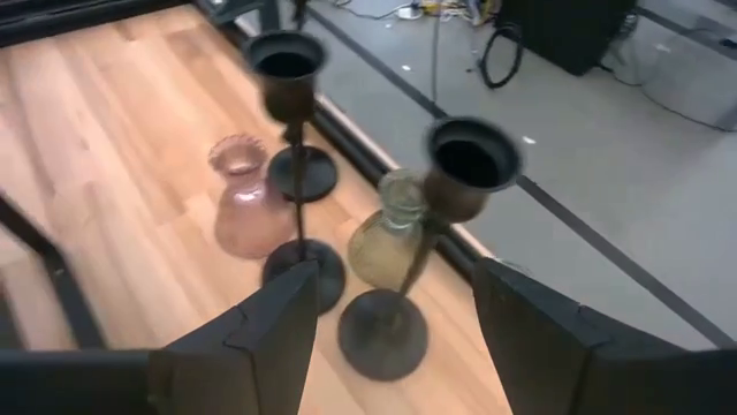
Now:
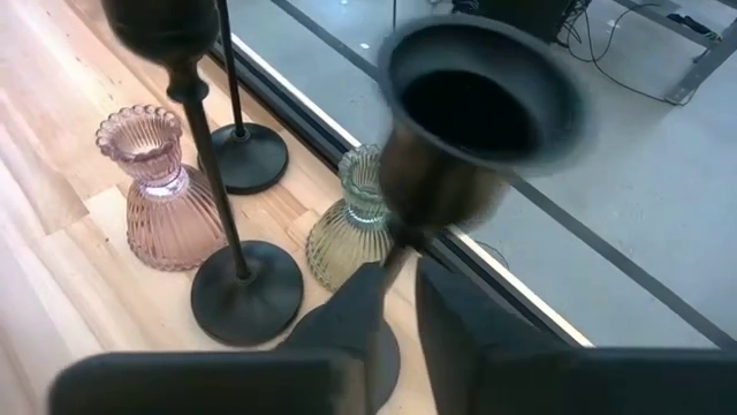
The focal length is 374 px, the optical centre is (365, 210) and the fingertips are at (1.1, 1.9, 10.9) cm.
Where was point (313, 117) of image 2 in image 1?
[357, 140]
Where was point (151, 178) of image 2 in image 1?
[241, 187]
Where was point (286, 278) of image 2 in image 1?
[333, 269]
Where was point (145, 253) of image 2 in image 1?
[227, 243]
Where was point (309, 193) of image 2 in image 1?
[353, 204]
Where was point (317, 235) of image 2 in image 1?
[358, 237]
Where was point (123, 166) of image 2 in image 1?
[224, 178]
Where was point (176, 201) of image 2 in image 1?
[255, 204]
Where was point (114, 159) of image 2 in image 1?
[218, 173]
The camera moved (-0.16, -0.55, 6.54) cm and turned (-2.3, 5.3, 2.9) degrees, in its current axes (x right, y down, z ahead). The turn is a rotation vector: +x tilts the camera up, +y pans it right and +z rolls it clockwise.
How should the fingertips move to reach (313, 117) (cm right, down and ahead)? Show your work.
Same point in image 1: (357, 140)
Lens distortion: small
Corrected for the turn = (357, 140) rotated by (2.3, -5.3, -2.9) degrees = (318, 125)
Shift in y = 125 − 117 = 8 px, too small to triangulate
Estimated depth ≈ 31.7 cm
Right of the camera = (x − centre x) × depth / focal length = (313 − 365) × 31.7 / 374 = -4.4 cm
Down from the camera = (y − centre y) × depth / focal length = (117 − 210) × 31.7 / 374 = -7.9 cm
From the fingertips = (right, down, depth) − fingertips = (-4.4, -7.9, 31.7) − (1.1, 1.9, 10.9) = (-5.5, -9.8, 20.8) cm
Between the fingers? no
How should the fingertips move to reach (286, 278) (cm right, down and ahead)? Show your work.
Same point in image 1: (333, 269)
Lens distortion: small
Corrected for the turn = (333, 269) rotated by (2.3, -5.3, -2.9) degrees = (301, 257)
Shift in y = 257 − 278 = -21 px
Pixels from centre = 257 − 210 = 47 px
Depth = (focal length × move down − pixels from centre × move ahead) / shift = (374 × (-0.55) − 47 × 6.54) / (-21) = (-205.7 − 307.38) / (-21) = -513.08 / (-21) = 24.4 cm
Right of the camera = (x − centre x) × depth / focal length = (286 − 365) × 24.4 / 374 = -5.2 cm
Down from the camera = (y − centre y) × depth / focal length = (278 − 210) × 24.4 / 374 = 4.4 cm
From the fingertips = (right, down, depth) − fingertips = (-5.2, 4.4, 24.4) − (1.1, 1.9, 10.9) = (-6.3, 2.5, 13.5) cm
Between the fingers? no
